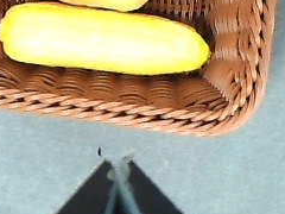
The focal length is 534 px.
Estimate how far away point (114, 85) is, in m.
0.335
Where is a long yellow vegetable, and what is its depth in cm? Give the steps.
Pixel: (101, 37)
Endpoints: (100, 70), (106, 10)
Size in pixels = √((106 − 100)² + (70 − 10)²) = 60 px
True size ≈ 3.7 cm
Distance = focal length × true size / size in pixels = 534 × 3.7 / 60 = 32.9 cm
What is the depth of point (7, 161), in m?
0.376
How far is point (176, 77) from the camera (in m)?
0.357
